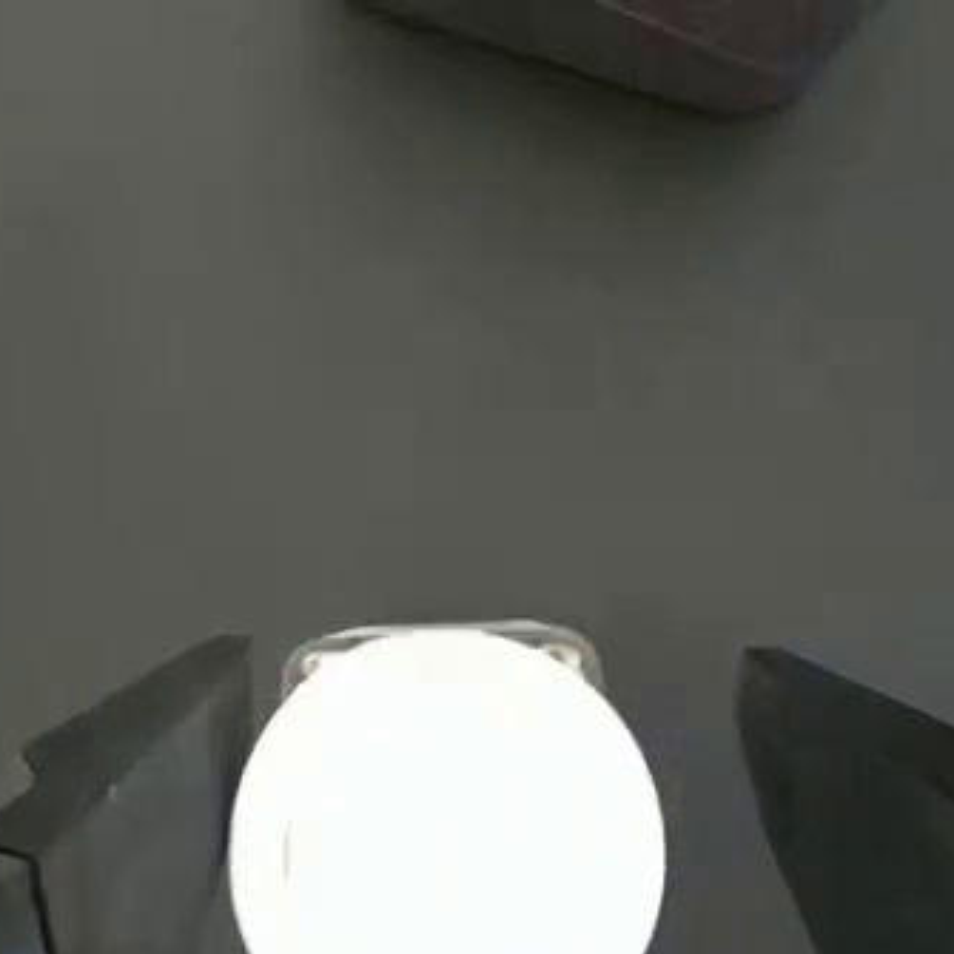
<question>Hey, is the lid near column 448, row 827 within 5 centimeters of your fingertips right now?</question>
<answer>Yes</answer>
